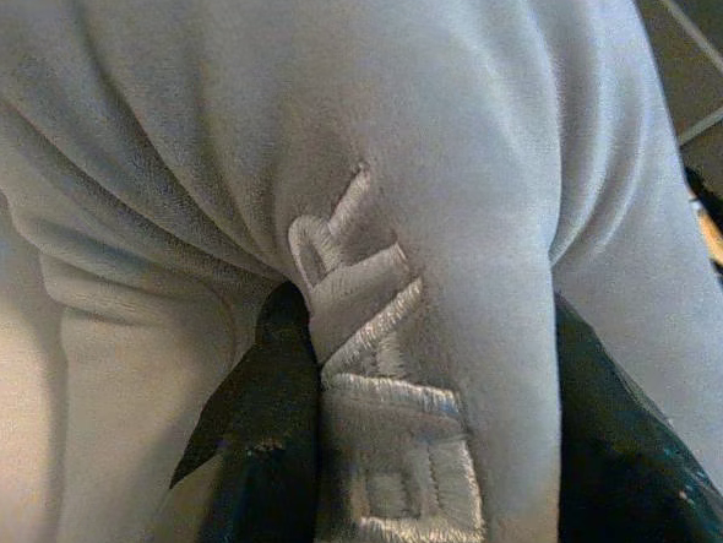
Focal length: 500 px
The z-distance from the camera to pixel (87, 439) is 102 millimeters.
The distance from the camera to pixel (672, 211) is 105 millimeters.
Measured from the camera, pixel (565, 526) is 60 millimeters away.
The vector from pixel (565, 526) to pixel (672, 211) has a length of 75 millimeters.
In this image, the depth of pixel (575, 184) is roughly 91 millimeters.
Pixel (515, 3) lies at roughly 72 millimeters from the camera.
